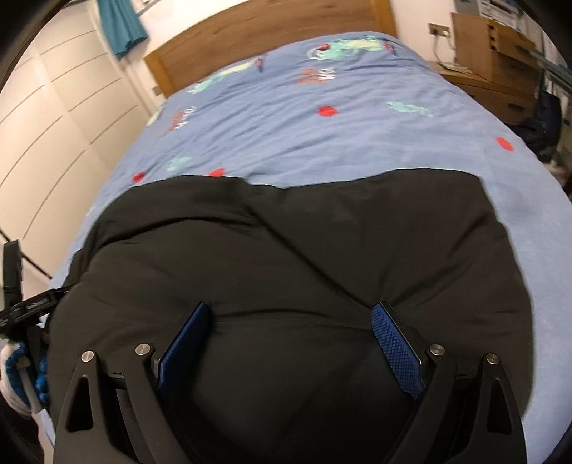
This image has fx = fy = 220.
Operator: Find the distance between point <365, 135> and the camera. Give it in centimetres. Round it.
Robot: I'd estimate 30 cm.
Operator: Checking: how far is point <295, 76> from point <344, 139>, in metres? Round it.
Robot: Approximately 0.52 m.
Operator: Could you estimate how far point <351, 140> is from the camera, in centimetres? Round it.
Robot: Close to 30 cm.
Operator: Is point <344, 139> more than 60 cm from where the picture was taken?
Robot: No
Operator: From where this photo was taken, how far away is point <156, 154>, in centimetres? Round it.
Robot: 56 cm.
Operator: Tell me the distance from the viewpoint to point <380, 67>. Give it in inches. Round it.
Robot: The camera is 21 in from point <380, 67>.
